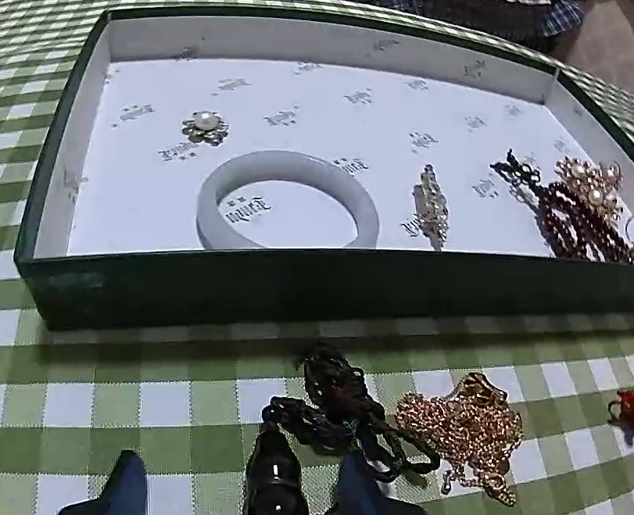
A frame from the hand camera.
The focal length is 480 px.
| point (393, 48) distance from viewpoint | 30.3 centimetres |
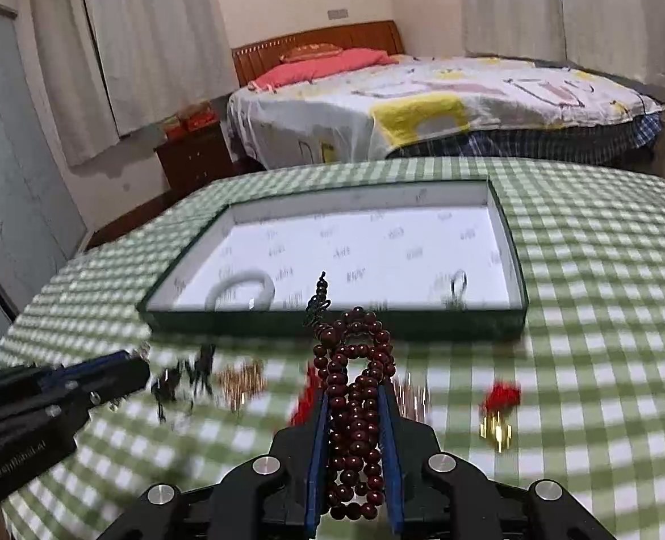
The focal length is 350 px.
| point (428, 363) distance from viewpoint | 21.5 centimetres |
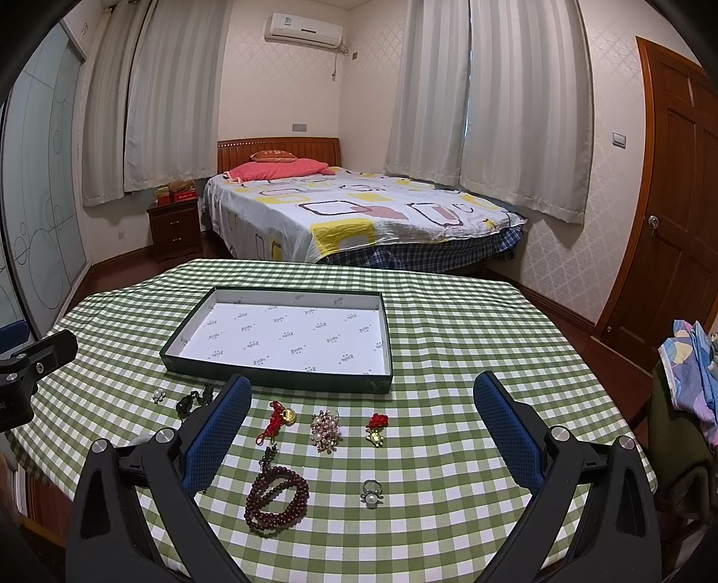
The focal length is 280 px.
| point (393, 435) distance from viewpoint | 28.3 centimetres |
